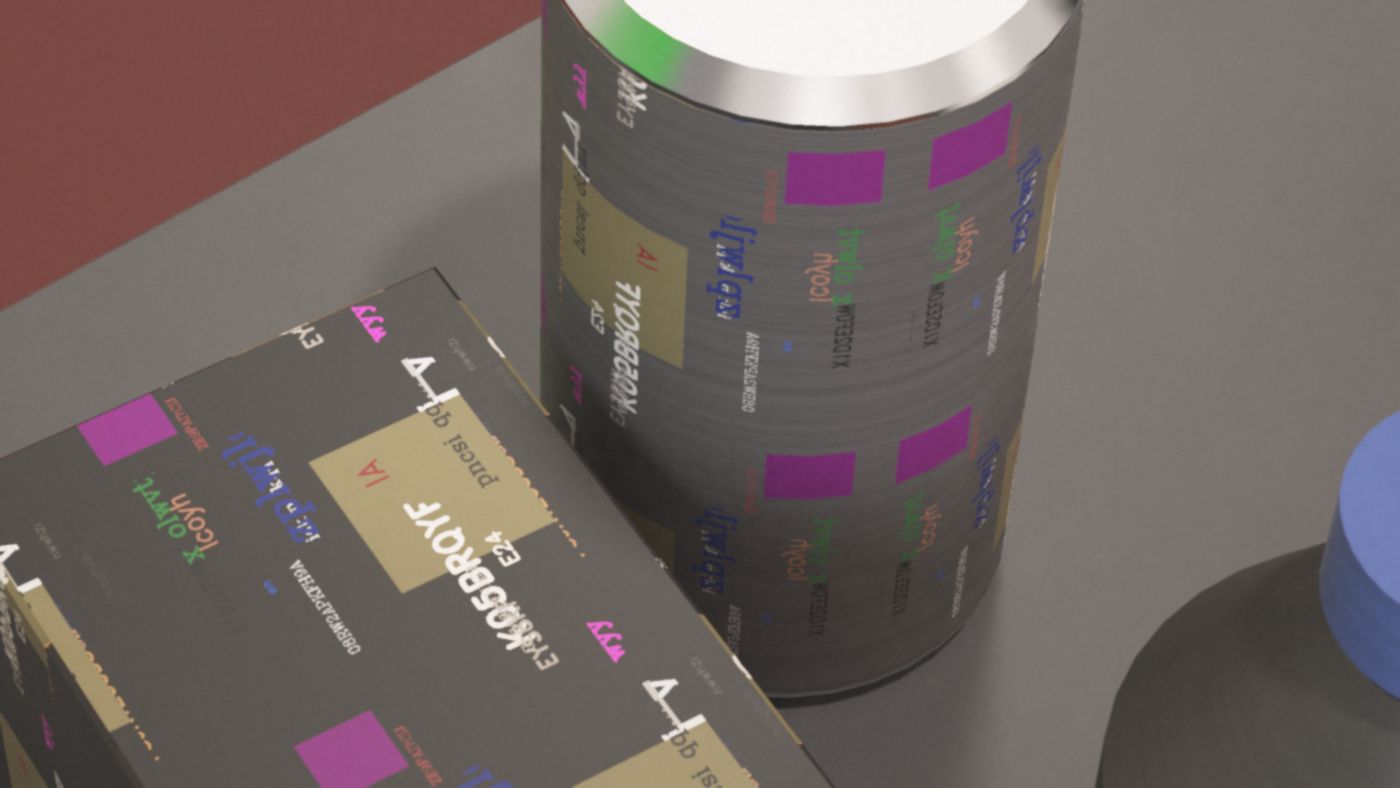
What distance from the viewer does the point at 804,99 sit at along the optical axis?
465 mm

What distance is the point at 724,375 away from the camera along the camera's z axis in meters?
0.502

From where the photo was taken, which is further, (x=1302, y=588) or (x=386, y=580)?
(x=386, y=580)

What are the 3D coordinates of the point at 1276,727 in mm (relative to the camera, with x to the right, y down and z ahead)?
(57, 33, 401)

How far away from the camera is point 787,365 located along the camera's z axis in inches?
19.63

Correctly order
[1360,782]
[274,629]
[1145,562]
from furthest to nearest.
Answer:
[1145,562], [274,629], [1360,782]

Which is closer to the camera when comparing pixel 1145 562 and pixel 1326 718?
pixel 1326 718

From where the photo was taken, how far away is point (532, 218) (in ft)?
2.011

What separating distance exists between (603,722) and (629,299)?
2.48 inches

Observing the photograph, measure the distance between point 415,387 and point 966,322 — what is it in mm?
69

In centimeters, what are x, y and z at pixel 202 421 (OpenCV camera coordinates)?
(-6.0, 0.3, 48.8)

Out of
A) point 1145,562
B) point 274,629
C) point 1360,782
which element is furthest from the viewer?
point 1145,562

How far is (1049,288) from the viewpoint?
1.993ft

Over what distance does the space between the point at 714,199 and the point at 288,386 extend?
0.058 m

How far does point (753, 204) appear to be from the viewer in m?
0.477

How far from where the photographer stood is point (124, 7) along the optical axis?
59.96 inches

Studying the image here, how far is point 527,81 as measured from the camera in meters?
0.631

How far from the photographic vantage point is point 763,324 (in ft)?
1.618

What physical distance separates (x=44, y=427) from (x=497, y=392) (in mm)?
116

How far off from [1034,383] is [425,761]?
165mm

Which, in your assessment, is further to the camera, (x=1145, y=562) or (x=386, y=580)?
(x=1145, y=562)

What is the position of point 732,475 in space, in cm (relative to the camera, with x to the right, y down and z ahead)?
(0.4, 1.0, 51.7)

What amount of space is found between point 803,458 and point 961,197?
47 millimetres
